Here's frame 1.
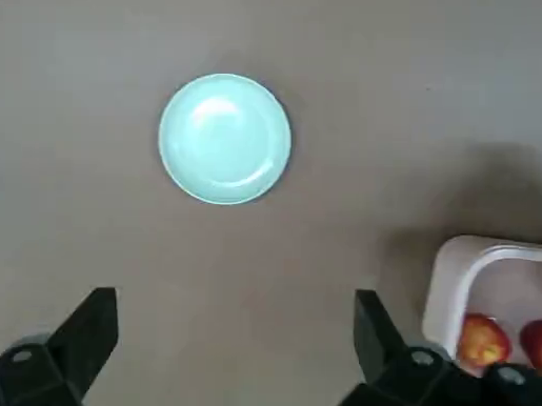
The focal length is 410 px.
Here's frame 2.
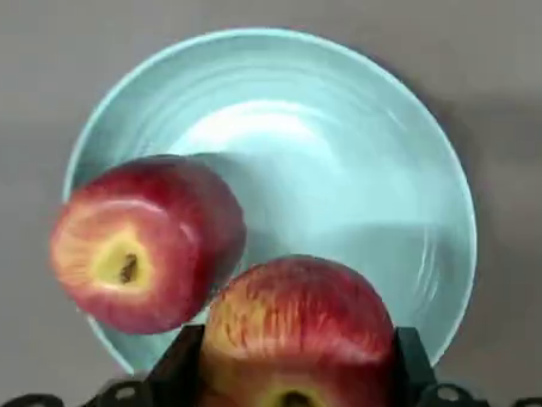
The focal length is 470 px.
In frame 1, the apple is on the right.
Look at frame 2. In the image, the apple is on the left.
